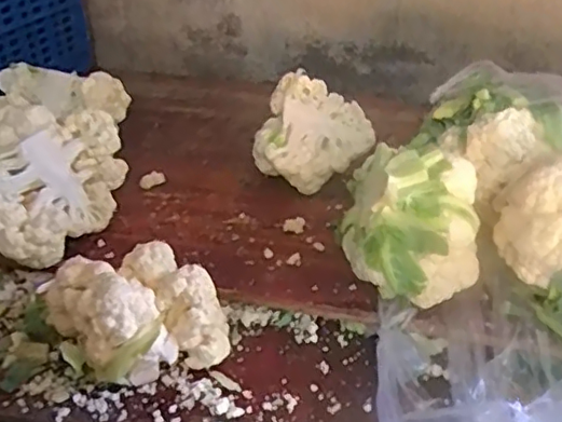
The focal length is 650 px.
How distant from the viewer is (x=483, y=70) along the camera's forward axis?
72.4cm

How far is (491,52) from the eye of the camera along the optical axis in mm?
1101

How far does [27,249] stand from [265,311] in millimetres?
256

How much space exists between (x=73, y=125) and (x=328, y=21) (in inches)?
20.99

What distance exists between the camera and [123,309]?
572 millimetres

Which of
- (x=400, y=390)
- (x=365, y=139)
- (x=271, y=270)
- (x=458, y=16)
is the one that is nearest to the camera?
(x=400, y=390)

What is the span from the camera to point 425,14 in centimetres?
108.7

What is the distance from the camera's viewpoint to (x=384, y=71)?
115.3cm

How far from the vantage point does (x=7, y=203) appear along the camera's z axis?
71.2 cm

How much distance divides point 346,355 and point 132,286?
0.221 metres

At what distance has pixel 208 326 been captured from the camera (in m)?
0.606

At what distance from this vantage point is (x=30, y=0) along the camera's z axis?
1.101 metres

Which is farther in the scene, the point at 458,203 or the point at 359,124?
the point at 359,124

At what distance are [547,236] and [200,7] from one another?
0.834 meters

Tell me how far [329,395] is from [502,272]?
9.40 inches

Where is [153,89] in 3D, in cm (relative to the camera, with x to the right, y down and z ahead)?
(-23.4, -22.7, 122.7)

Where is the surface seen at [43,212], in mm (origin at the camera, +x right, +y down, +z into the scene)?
(-252, 1, 722)

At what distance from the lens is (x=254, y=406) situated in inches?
23.32

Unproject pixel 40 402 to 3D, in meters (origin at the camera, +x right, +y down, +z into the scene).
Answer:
(-0.216, 0.173, 0.611)

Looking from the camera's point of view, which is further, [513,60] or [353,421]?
[513,60]

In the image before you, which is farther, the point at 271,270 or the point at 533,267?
the point at 271,270

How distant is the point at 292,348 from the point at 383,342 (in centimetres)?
9.3

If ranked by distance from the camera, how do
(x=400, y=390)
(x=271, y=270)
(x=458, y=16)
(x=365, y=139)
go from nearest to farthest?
(x=400, y=390), (x=271, y=270), (x=365, y=139), (x=458, y=16)
